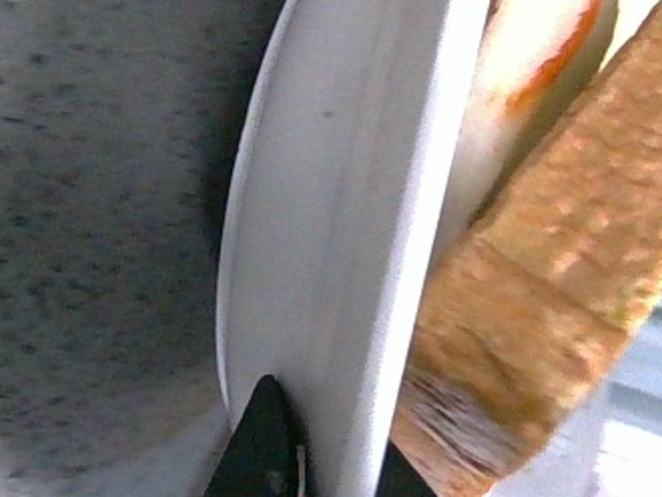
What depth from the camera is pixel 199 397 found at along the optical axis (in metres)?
0.164

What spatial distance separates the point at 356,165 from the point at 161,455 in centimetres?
9.7

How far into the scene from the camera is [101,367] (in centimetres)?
13.4

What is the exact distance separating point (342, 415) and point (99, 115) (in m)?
0.069

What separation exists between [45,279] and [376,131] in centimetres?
6.5

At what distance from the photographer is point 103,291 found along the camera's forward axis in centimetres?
13.0

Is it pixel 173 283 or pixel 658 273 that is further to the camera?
pixel 173 283

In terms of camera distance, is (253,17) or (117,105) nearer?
(117,105)

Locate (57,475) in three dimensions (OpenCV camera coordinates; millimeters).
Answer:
(-47, 39, 132)

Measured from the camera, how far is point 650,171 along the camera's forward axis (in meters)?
0.100

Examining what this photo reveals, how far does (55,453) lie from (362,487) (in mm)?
78

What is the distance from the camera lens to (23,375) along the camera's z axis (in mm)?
119

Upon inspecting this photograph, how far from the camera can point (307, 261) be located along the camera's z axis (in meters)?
0.091

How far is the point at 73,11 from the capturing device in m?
0.111

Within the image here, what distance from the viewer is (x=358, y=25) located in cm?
9.1

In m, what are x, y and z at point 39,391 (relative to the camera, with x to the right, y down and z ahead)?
(-0.047, 0.023, 0.123)

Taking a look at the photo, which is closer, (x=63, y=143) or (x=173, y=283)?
(x=63, y=143)
